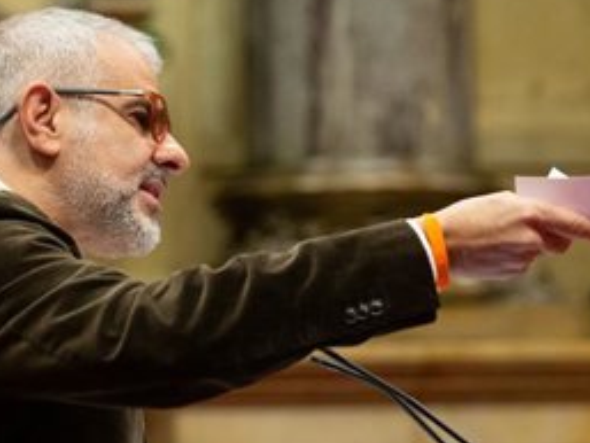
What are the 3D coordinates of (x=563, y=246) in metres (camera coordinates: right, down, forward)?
(0.26, 0.02, 4.84)

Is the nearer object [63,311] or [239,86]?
[63,311]

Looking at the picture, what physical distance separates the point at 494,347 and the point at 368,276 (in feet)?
26.3

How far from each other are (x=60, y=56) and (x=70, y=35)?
5 cm

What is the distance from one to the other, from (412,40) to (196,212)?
1.31 m

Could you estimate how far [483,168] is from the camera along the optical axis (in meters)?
14.3

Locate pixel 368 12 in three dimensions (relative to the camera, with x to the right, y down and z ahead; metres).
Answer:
(0.19, -0.55, 13.06)

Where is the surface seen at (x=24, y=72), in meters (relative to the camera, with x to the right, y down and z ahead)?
(-0.30, -0.17, 5.59)

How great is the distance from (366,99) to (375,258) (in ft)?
27.2

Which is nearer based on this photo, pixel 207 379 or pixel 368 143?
pixel 207 379

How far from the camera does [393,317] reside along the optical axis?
189 inches

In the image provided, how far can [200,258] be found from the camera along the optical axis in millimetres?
13983

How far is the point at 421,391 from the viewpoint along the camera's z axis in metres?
12.7

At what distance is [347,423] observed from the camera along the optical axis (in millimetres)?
12668

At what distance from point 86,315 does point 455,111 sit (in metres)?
8.36

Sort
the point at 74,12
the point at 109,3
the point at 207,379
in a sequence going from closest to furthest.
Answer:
1. the point at 207,379
2. the point at 74,12
3. the point at 109,3

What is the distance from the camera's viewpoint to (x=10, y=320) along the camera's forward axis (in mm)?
4920

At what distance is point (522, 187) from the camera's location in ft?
16.1

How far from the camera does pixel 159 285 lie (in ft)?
16.0

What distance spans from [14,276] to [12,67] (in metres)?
0.68

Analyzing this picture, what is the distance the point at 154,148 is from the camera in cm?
560

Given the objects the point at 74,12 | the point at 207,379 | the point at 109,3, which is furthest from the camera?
the point at 109,3

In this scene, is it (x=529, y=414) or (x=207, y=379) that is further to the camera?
(x=529, y=414)
